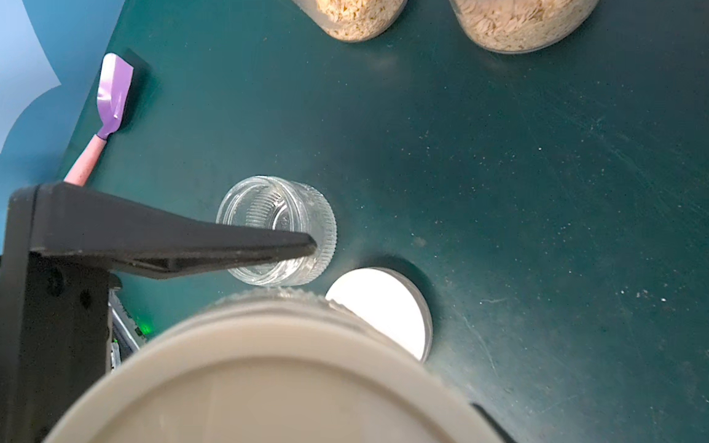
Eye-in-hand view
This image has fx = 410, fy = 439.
**Looking at this photo, is the surface at (x=224, y=186) or the surface at (x=484, y=398) farther from where the picture was taken?
A) the surface at (x=224, y=186) B) the surface at (x=484, y=398)**
A) the surface at (x=224, y=186)

**From the surface at (x=484, y=398), how far is the surface at (x=439, y=150)?
A) 34.0 cm B) 72.3 cm C) 16.0 cm**
C) 16.0 cm

**How far is the surface at (x=188, y=260) from me, looking through this camera?
A) 21.9 cm B) 39.6 cm C) 12.1 cm**
C) 12.1 cm

**Give the depth of the surface at (x=673, y=186) relative to the camera.
A) 13.2 cm B) 27.4 cm C) 6.4 cm**
B) 27.4 cm

**What's the distance between the surface at (x=367, y=21) and the surface at (x=673, y=186)?
A) 21.0 cm B) 6.6 cm C) 11.8 cm**
A) 21.0 cm

